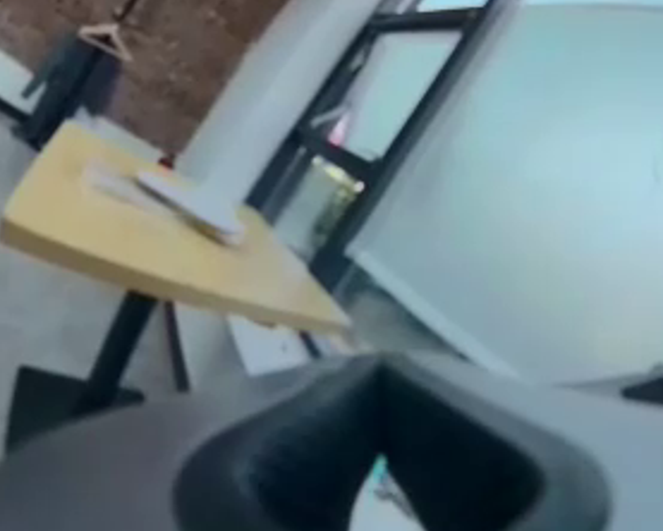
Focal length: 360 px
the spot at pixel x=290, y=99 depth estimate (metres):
1.9
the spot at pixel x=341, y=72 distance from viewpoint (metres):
1.9
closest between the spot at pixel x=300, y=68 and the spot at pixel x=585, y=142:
spot at pixel x=585, y=142
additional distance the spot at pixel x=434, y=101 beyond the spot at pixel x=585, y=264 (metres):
0.4
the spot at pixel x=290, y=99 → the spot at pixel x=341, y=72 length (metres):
0.3
